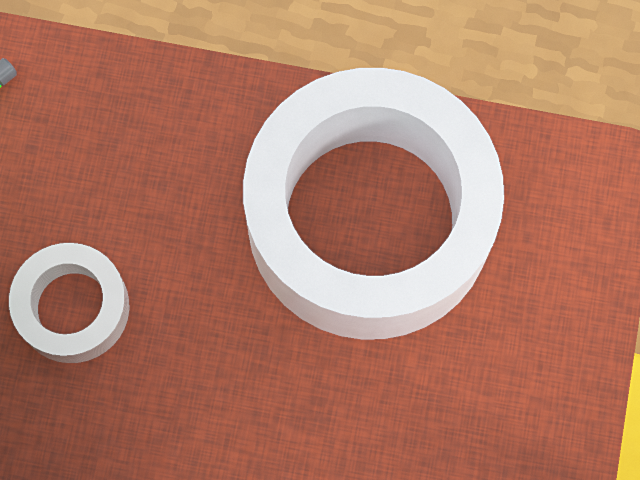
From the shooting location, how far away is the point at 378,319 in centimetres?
64.1

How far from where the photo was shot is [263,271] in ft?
2.209

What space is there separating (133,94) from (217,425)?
0.161 m

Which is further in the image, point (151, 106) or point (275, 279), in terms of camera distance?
point (151, 106)

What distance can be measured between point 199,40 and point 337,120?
0.891m

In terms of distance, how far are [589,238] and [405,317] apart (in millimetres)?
106

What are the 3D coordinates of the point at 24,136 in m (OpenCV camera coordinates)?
(-0.137, -0.048, 0.707)

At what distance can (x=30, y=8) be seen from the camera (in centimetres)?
154.6

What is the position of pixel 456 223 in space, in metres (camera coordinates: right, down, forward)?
(0.058, -0.007, 0.647)

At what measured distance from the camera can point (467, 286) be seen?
66.3 cm

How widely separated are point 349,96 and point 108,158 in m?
0.121

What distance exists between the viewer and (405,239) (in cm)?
69.5

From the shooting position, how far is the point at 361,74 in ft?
2.179

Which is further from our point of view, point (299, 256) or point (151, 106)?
point (151, 106)

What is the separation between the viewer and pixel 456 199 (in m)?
0.675

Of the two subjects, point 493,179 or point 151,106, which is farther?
point 151,106

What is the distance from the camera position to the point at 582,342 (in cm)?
68.3

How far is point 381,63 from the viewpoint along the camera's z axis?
153.2 cm

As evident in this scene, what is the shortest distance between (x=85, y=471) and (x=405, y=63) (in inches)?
36.54

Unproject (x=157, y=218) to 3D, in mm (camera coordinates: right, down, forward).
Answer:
(-75, -10, 697)

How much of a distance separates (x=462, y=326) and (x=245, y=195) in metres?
0.117

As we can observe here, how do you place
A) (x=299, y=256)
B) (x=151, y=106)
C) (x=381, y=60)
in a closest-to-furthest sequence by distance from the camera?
(x=299, y=256) < (x=151, y=106) < (x=381, y=60)

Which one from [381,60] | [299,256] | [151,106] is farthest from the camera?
[381,60]
